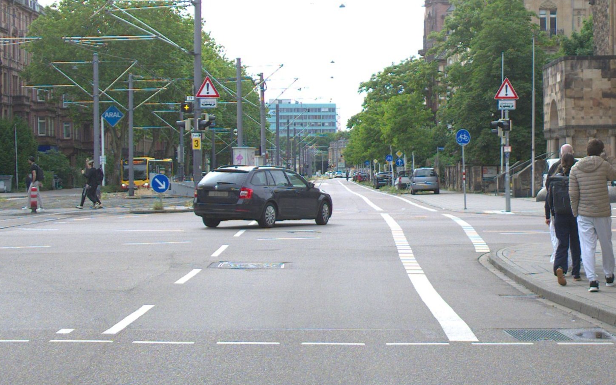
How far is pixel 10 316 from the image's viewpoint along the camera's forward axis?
47.4 ft

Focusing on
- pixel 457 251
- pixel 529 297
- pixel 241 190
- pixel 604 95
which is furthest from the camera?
pixel 604 95

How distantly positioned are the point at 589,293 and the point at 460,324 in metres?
3.54

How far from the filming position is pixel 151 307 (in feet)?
51.4

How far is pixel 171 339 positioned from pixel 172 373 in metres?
2.19

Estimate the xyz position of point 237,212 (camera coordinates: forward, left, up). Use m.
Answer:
(33.64, 1.61, -0.46)

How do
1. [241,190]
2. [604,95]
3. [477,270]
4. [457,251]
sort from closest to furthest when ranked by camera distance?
[477,270], [457,251], [241,190], [604,95]

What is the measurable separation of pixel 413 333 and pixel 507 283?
23.2 ft

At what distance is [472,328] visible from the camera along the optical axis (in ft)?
44.5

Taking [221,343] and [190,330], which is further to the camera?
[190,330]

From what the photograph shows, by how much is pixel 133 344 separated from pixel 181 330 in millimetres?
1494

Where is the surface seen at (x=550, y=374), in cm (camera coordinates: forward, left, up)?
(1048, -174, -130)

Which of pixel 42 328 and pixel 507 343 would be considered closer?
pixel 507 343

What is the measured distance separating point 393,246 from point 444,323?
13.4 m

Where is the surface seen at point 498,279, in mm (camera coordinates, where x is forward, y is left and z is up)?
(20793, -2718, -1226)

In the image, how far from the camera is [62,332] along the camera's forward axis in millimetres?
13058

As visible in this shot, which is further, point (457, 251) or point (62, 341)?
point (457, 251)

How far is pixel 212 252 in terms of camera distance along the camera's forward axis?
83.9ft

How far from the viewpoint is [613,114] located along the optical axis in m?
71.5

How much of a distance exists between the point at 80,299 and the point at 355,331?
433 centimetres

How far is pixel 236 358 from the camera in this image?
1144 centimetres

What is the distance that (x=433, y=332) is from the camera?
13319 mm

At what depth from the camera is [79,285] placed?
18.3 metres
